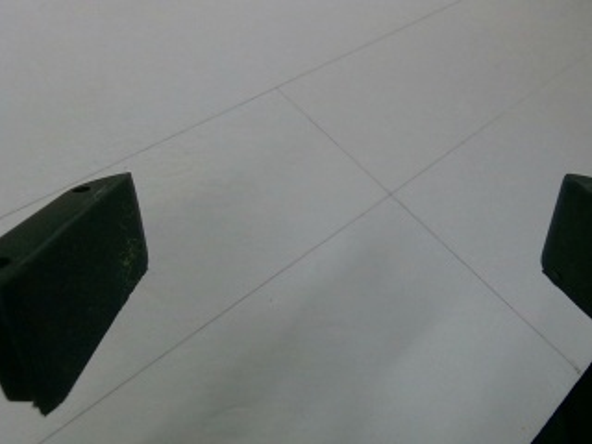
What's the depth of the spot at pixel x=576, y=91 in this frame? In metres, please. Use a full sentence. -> The distance between the lens and the spot at pixel x=576, y=91 is 0.241 m.
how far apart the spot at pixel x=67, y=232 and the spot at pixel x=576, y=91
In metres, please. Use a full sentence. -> The distance from the spot at pixel x=67, y=232 to the spot at pixel x=576, y=91 is 0.288 m.
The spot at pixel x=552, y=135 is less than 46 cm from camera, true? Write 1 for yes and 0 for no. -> 1
